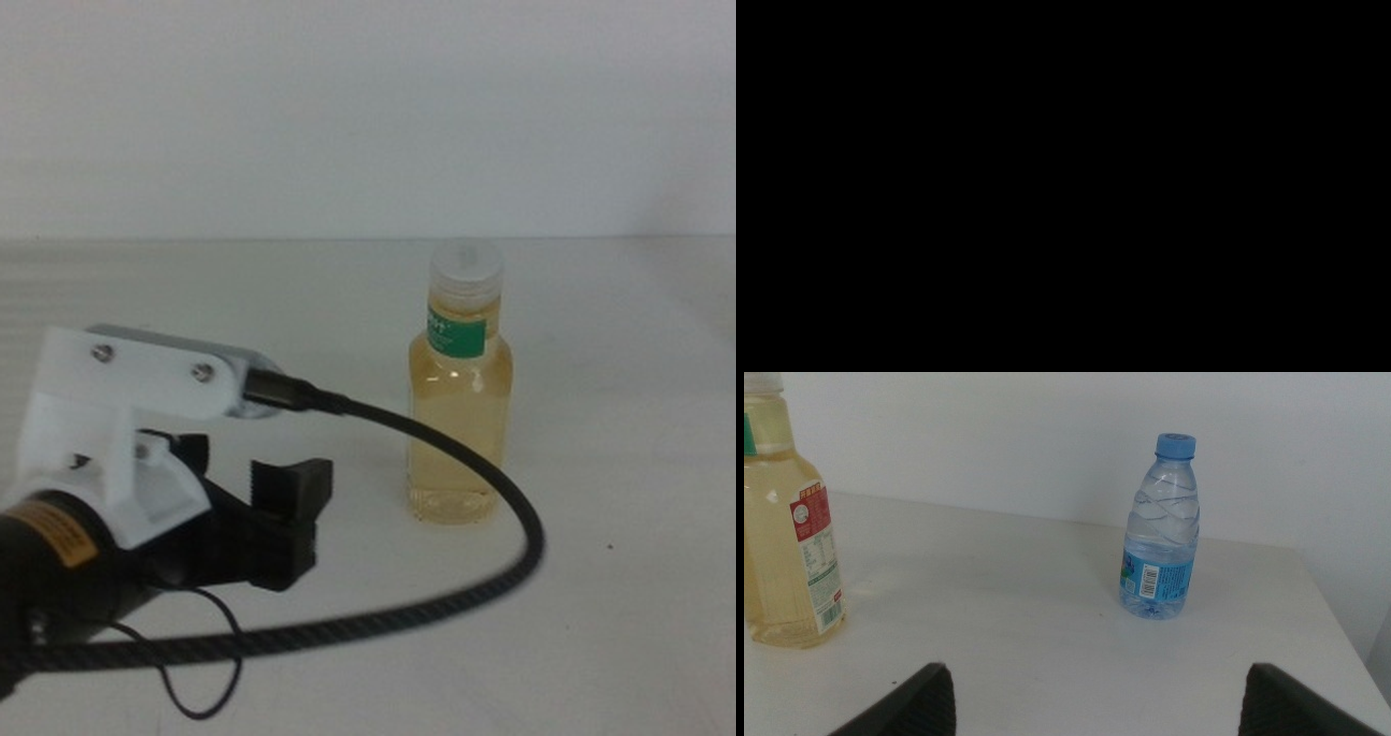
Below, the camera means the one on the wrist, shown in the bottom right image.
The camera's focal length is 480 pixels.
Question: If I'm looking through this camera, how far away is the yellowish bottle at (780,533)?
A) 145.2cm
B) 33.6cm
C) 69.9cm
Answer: B

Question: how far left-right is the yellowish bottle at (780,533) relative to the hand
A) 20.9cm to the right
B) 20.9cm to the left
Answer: B

